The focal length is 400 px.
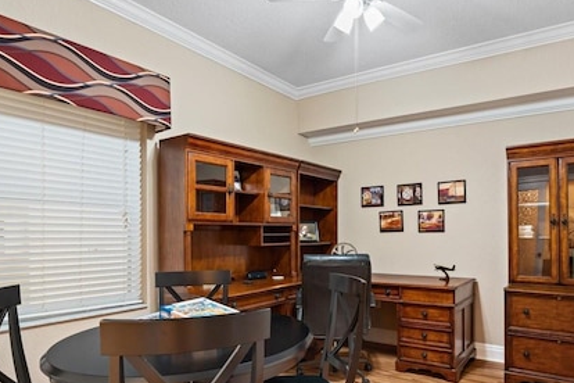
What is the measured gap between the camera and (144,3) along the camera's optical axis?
10.7 feet

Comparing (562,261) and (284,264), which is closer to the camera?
(562,261)

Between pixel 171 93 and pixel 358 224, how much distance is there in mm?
2341

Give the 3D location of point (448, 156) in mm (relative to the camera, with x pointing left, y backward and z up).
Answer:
(-1663, -3967, 358)

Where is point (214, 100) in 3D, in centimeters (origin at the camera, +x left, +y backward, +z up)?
(64, -389, 81)

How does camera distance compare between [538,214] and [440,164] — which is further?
[440,164]

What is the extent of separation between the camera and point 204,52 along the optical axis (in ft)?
12.5

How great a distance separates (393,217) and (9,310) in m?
3.37

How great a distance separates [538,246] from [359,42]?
2.31m

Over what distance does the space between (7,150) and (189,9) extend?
1.59 metres

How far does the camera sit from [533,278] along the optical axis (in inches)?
117

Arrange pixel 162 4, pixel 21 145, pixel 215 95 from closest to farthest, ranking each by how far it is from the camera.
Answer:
pixel 21 145 → pixel 162 4 → pixel 215 95

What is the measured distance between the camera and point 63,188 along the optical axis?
2.91 meters

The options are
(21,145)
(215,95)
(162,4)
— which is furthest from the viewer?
(215,95)

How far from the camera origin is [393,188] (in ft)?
14.1

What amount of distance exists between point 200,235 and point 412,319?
202 centimetres

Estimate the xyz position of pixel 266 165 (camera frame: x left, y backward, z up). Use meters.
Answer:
(0.16, -3.79, 0.22)

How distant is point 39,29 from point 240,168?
1.68 metres

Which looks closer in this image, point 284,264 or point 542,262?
point 542,262

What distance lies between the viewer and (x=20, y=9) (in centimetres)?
277

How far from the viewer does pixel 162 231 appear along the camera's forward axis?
3284 mm

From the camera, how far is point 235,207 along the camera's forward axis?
362 cm

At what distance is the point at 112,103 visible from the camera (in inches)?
120
